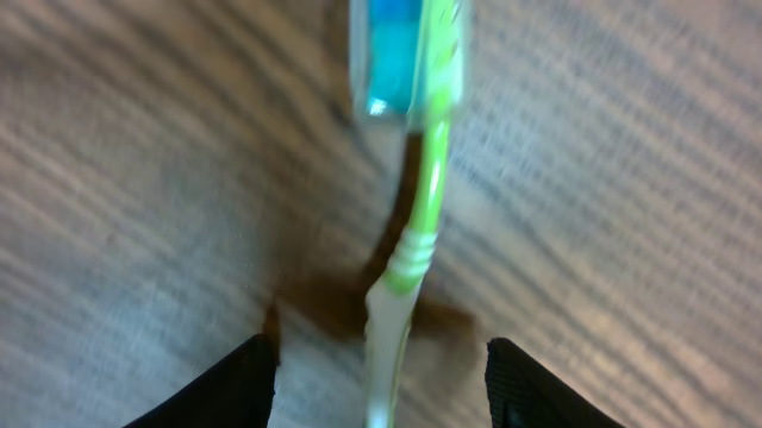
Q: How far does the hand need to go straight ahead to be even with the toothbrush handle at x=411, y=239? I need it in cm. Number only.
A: 1
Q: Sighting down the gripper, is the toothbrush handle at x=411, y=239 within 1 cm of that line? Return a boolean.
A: False
